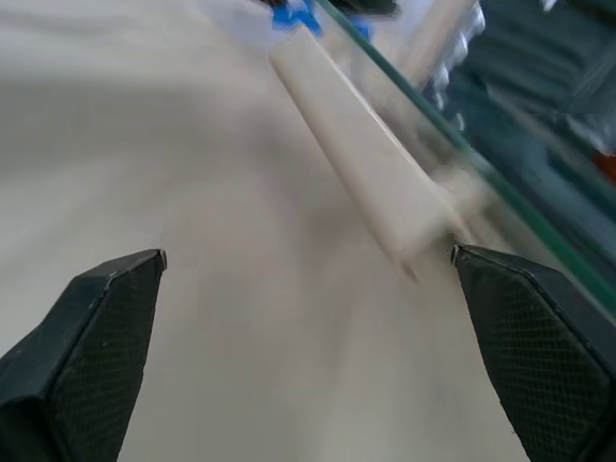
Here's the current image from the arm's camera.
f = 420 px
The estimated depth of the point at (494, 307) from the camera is 8.2 centimetres.
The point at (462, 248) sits 10.3 centimetres from the camera.
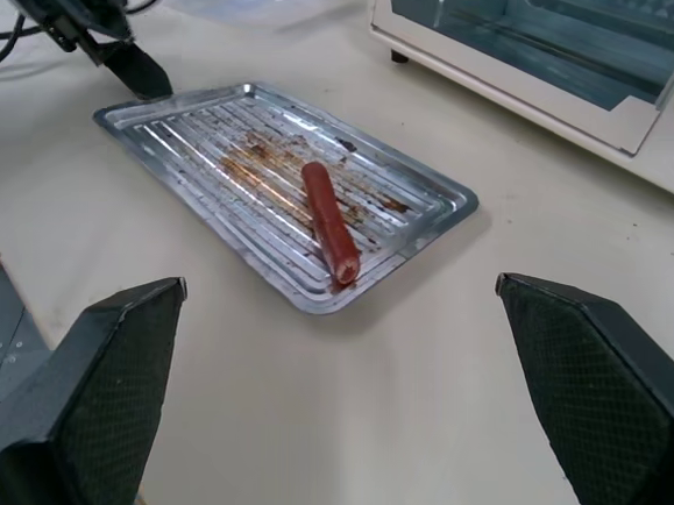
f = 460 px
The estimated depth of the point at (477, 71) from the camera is 36.1 centimetres.
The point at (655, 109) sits 28.5 centimetres from the camera.
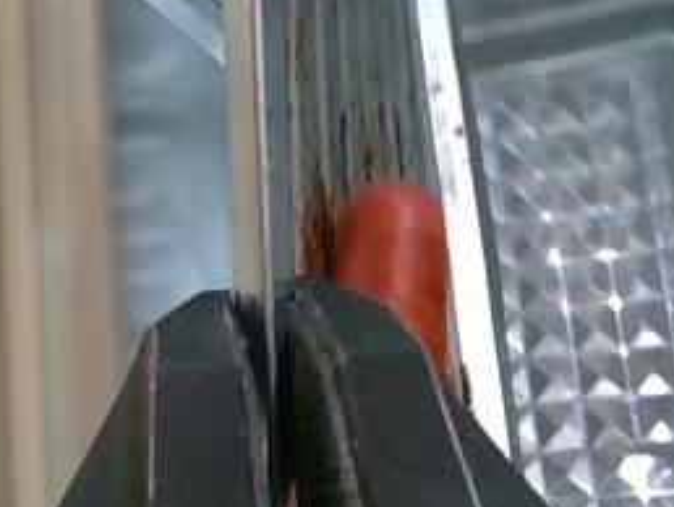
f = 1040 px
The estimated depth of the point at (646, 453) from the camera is 30.5 centimetres.
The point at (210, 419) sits 7.3 centimetres from the camera.
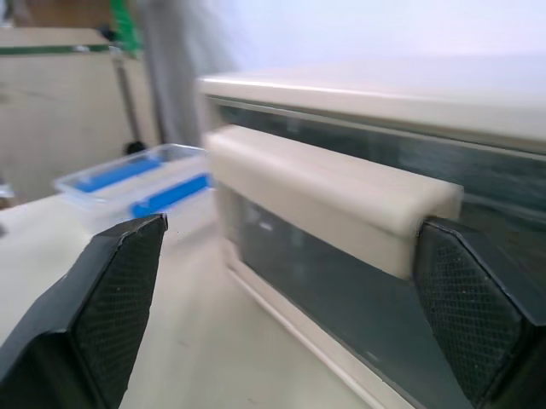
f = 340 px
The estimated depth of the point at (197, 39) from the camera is 83.8 centimetres.
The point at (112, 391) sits 6.6 centimetres from the camera.
